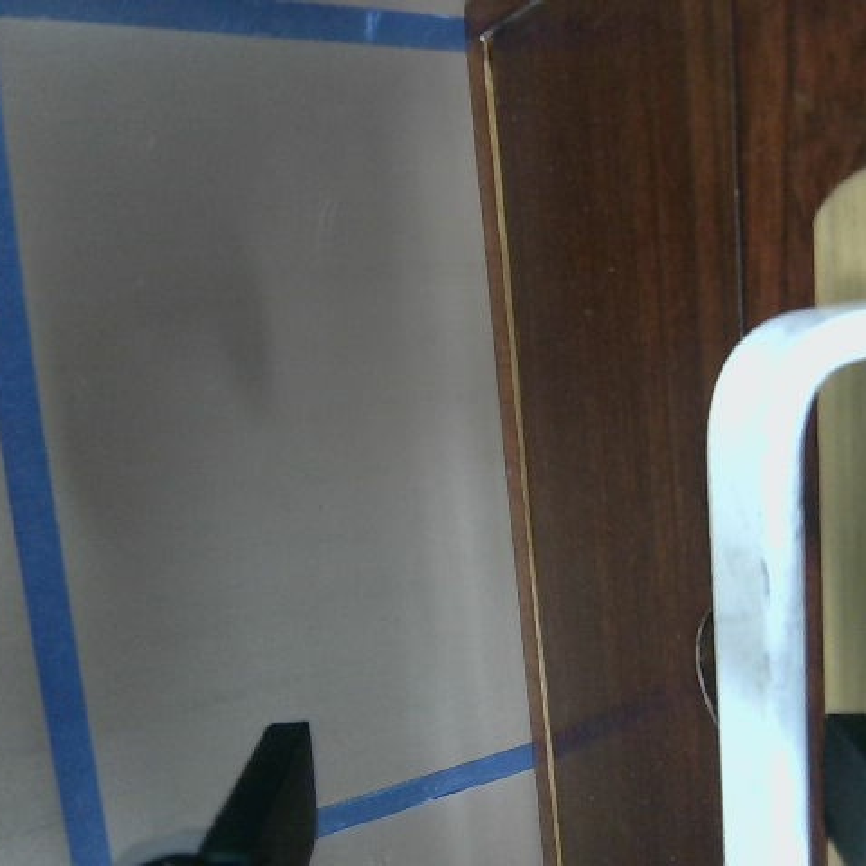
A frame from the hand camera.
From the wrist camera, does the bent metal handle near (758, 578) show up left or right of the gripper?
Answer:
right
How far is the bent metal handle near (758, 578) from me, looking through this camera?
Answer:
0.124m
